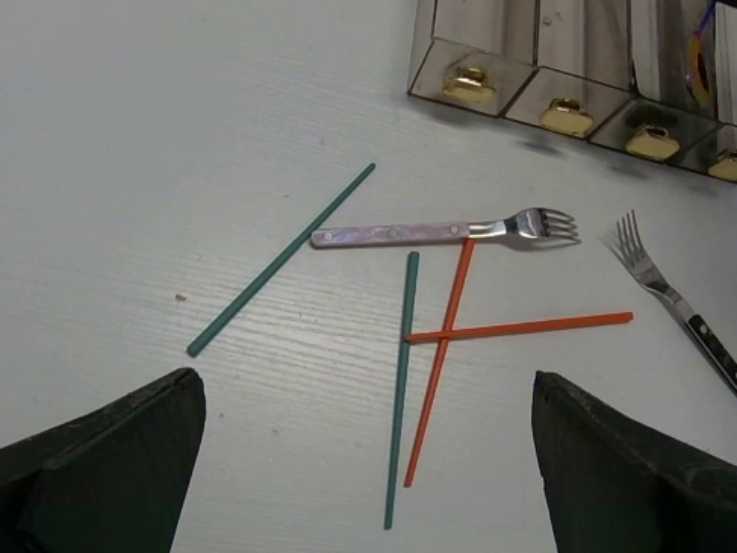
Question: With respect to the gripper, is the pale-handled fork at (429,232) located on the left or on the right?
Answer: Right

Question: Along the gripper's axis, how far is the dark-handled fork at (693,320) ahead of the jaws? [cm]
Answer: About 21.5 cm

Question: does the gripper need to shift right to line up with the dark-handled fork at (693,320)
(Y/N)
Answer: Y

